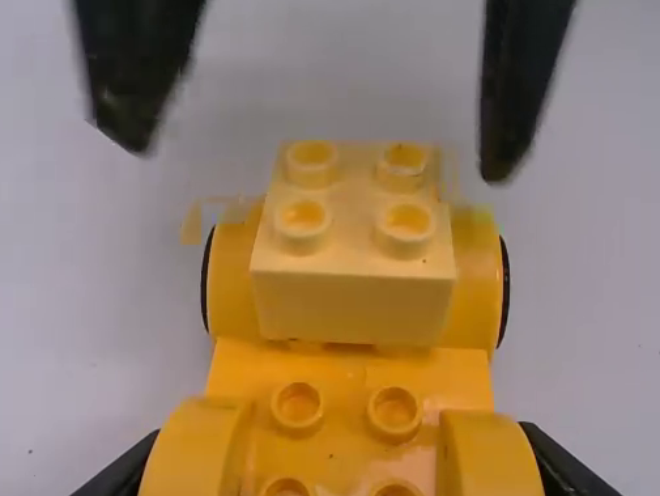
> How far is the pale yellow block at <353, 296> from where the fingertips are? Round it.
It measures 0.03 metres.
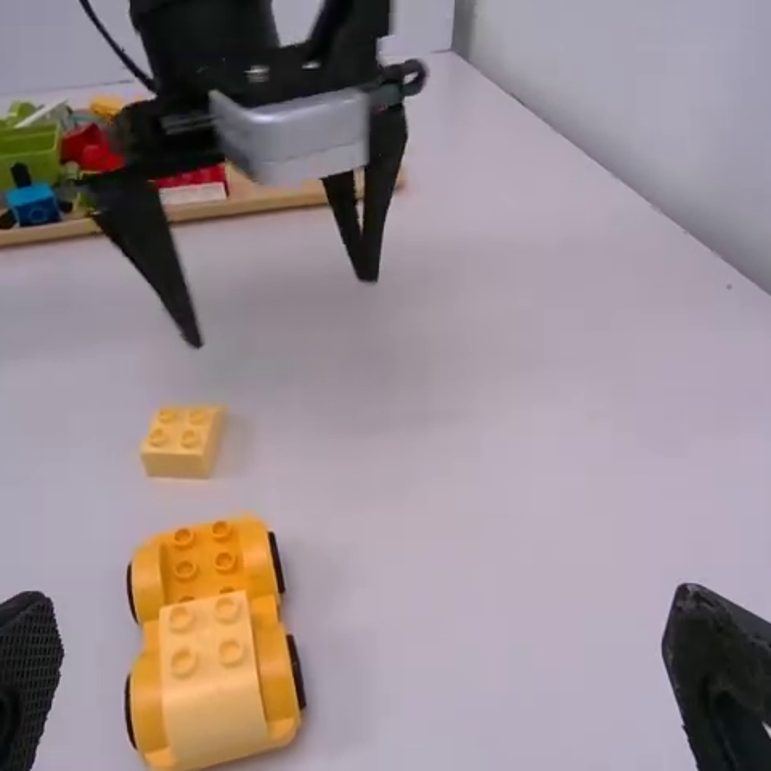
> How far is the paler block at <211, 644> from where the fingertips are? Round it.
It measures 0.14 metres.
